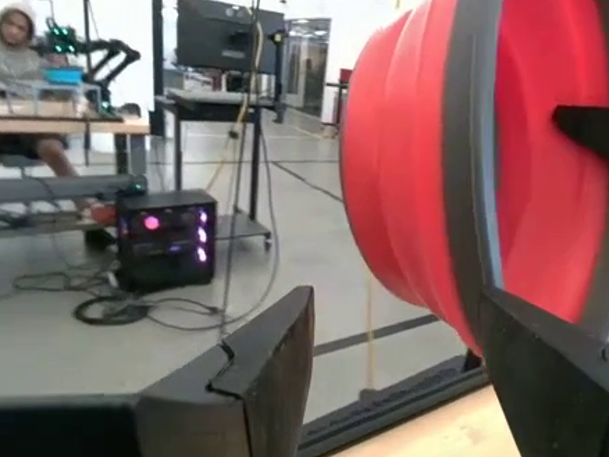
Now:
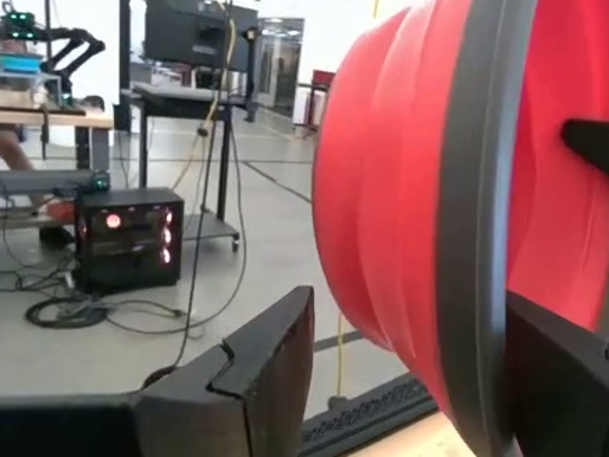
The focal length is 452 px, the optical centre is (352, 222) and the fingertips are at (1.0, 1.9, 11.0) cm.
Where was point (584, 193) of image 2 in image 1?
[576, 174]
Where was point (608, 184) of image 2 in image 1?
[597, 164]
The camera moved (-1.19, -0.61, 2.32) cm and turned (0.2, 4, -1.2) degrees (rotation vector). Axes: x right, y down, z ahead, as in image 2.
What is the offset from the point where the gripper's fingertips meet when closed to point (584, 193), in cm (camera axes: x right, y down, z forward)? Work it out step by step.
Same point in image 1: (576, 174)
Lens distortion: small
Without the rotation = (576, 174) rotated by (-0.2, -4, 1.2) degrees = (539, 181)
Shift in x = 539 - 584 = -45 px
Pixels from centre = 539 - 352 = 187 px
Depth = (focal length × move right - pixels from centre × move ahead) / shift = (452 × (-1.19) - 187 × 2.32) / (-45) = (-537.88 - 433.84) / (-45) = -971.72 / (-45) = 21.6 cm
Right of the camera = (x - centre x) × depth / focal length = (584 - 352) × 21.6 / 452 = 11.1 cm
Down from the camera = (y - centre y) × depth / focal length = (193 - 222) × 21.6 / 452 = -1.4 cm
From the fingertips = (right, down, depth) - fingertips = (11.1, -1.4, 21.6) - (1.0, 1.9, 11.0) = (10.1, -3.3, 10.6) cm
Between the fingers? no
